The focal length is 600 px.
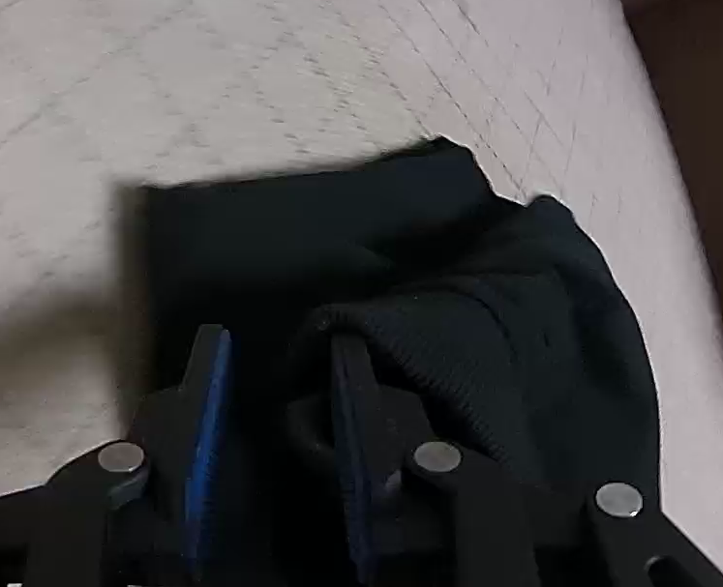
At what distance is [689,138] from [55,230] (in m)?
0.67

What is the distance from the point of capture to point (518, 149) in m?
0.32

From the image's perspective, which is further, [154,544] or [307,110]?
[307,110]

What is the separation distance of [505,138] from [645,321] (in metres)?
0.18

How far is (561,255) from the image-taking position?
0.21 meters

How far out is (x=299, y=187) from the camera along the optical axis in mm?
179

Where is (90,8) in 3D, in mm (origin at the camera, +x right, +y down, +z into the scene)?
(-87, -91, 162)

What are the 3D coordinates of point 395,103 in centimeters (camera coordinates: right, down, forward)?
(1.6, -8.3, 25.3)

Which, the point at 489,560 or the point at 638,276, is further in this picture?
the point at 638,276

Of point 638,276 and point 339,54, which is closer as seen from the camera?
point 339,54

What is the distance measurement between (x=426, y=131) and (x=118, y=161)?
14.9 centimetres

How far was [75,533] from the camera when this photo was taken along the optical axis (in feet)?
0.20

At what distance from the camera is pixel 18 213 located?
0.14 metres

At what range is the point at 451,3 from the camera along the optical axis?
0.32m

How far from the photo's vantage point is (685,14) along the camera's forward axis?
0.60 meters

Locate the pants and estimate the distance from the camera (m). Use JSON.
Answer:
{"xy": [385, 234], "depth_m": 0.187}

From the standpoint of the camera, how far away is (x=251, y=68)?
0.20m

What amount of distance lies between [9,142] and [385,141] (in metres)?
0.15
